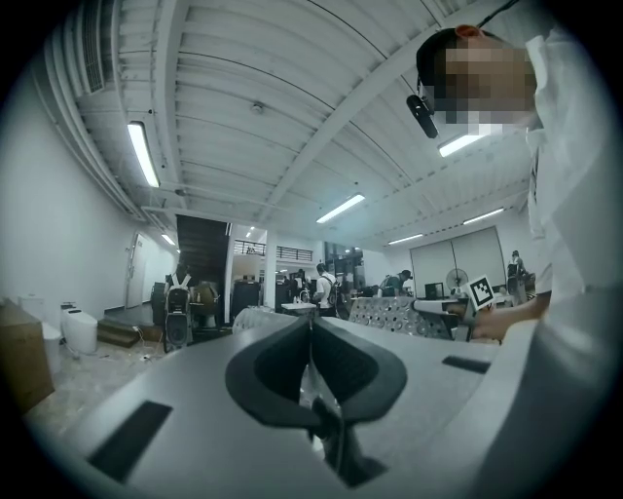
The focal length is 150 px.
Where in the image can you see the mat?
[390,315]

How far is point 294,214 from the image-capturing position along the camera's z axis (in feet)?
11.664

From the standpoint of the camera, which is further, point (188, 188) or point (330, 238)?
point (330, 238)

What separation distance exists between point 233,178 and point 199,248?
2455 mm

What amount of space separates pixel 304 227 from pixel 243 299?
245.2 centimetres

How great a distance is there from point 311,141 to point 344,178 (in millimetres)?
939

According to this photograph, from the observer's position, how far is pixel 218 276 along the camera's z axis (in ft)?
11.736

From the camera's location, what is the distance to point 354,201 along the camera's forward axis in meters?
2.369

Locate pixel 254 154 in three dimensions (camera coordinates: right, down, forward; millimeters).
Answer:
(-759, -1257, 1776)

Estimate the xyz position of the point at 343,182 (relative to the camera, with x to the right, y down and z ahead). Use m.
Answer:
(0.581, -1.092, 2.411)

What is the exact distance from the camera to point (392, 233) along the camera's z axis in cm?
448.1

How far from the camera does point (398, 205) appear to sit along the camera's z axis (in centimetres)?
300.1

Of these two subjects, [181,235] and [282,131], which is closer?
[282,131]

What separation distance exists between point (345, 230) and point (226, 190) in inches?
132.94

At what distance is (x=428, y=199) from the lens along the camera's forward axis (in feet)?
8.780

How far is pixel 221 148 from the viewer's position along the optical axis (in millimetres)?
1588

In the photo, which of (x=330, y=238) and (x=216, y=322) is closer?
(x=216, y=322)

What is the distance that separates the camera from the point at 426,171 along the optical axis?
1.917 m
